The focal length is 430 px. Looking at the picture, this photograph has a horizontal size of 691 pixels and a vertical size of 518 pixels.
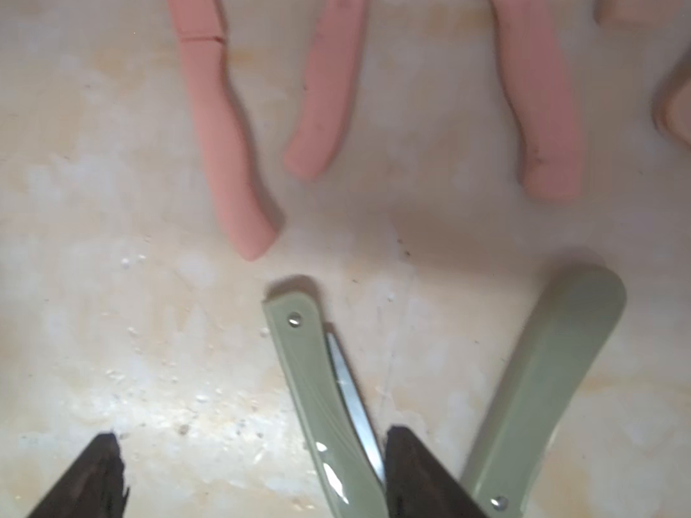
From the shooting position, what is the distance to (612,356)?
0.637 feet

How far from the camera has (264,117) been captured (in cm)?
17.6

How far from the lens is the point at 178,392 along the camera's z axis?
186 mm

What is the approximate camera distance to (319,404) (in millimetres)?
185

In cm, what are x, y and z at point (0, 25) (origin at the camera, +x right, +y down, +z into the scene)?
(-15.9, -10.2, 16.3)

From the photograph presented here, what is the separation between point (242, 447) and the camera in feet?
0.625

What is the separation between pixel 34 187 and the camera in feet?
0.564

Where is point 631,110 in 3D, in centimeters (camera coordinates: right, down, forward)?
(10.2, -5.2, 18.5)

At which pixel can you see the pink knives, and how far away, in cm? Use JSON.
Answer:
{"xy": [214, 75], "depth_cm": 16.9}

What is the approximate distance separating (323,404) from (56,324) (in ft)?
0.416

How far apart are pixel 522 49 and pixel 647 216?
0.241 feet

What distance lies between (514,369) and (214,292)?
0.122 meters

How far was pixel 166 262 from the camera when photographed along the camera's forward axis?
18.0 cm

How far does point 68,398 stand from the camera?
184 millimetres

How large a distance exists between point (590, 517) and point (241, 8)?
234mm
